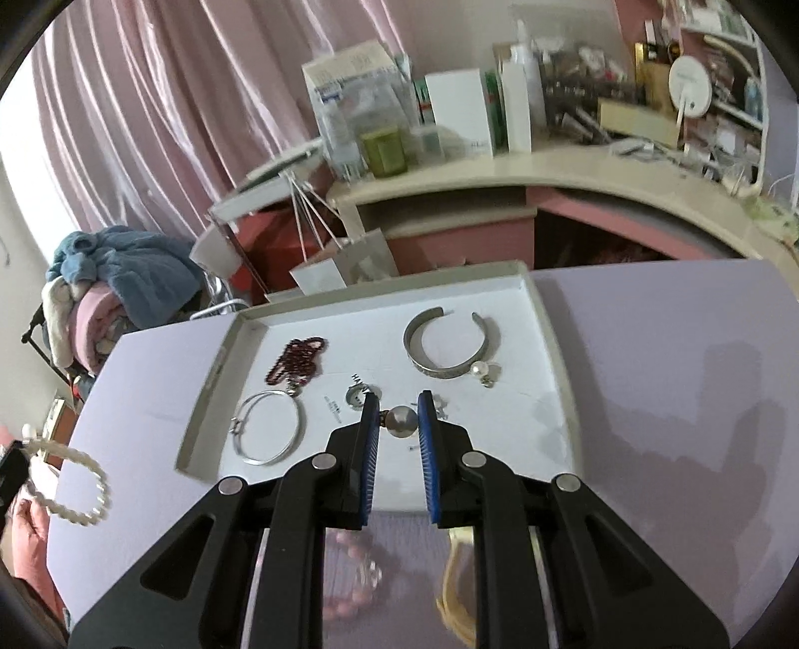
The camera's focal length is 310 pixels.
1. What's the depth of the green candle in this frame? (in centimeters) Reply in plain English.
The z-distance from the camera to the green candle is 51.7 centimetres.
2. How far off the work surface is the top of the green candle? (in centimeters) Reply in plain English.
The top of the green candle is 9.2 centimetres above the work surface.
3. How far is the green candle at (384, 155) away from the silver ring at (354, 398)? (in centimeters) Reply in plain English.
The direct distance between the green candle at (384, 155) and the silver ring at (354, 398) works out to 47.2 centimetres.
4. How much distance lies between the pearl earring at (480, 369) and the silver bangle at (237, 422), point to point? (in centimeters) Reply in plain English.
A string stretched from the pearl earring at (480, 369) to the silver bangle at (237, 422) would measure 20.8 centimetres.
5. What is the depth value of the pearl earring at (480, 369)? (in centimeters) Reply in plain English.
The z-distance from the camera to the pearl earring at (480, 369) is 20.9 centimetres.
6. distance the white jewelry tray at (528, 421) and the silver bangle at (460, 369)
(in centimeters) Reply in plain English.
The distance separating the white jewelry tray at (528, 421) and the silver bangle at (460, 369) is roughly 6.2 centimetres.
